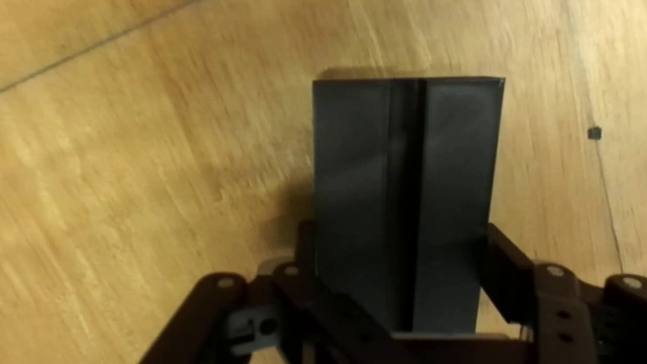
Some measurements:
Q: Find the real distance, not the image one, between the grooved flat black slab seen at (x=354, y=152) and pixel (x=582, y=141).
1) 1.8 centimeters 2) 9.3 centimeters 3) 5.3 centimeters 4) 3.1 centimeters
A: 2
Q: Is pixel (x=610, y=267) in front of pixel (x=317, y=226), as seen from the camera?
1) No 2) Yes
A: 1
Q: Using depth, how far is pixel (x=424, y=255) from pixel (x=317, y=226)?
1) 4.2 centimeters 2) 2.1 centimeters 3) 8.4 centimeters 4) 17.0 centimeters
A: 1
Q: Tell me the distance from the viewpoint to the grooved flat black slab seen at (x=354, y=152).
1) 30.9 centimeters 2) 14.2 centimeters 3) 6.5 centimeters
A: 2
